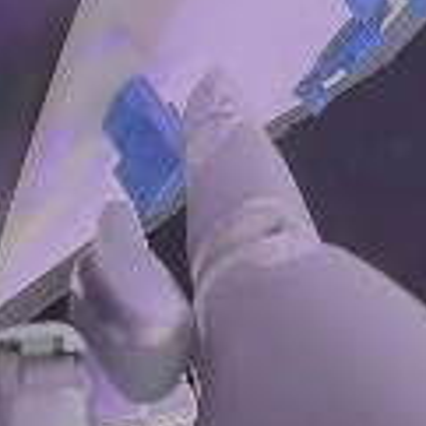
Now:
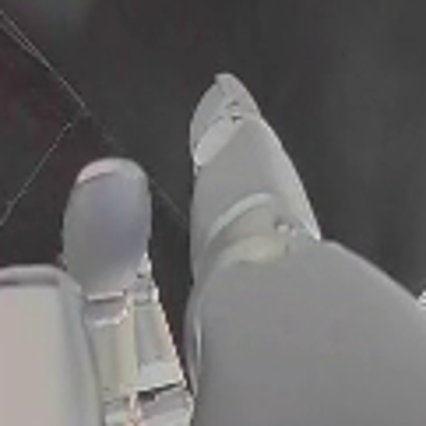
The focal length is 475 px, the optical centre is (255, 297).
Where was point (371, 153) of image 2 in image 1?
out of view
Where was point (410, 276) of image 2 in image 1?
out of view
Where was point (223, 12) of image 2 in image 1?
[418, 165]
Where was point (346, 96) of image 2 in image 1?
out of view
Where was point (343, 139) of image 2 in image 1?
out of view
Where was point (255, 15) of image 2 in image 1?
out of view
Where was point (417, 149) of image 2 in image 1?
out of view
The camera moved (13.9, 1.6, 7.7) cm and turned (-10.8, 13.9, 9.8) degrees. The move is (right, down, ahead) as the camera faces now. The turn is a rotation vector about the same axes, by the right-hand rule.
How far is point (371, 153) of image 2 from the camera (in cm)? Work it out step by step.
In image 1: out of view, so can't triangulate
Depth ≈ 124.1 cm
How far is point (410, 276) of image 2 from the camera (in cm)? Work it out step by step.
In image 1: out of view, so can't triangulate
Depth ≈ 141.2 cm
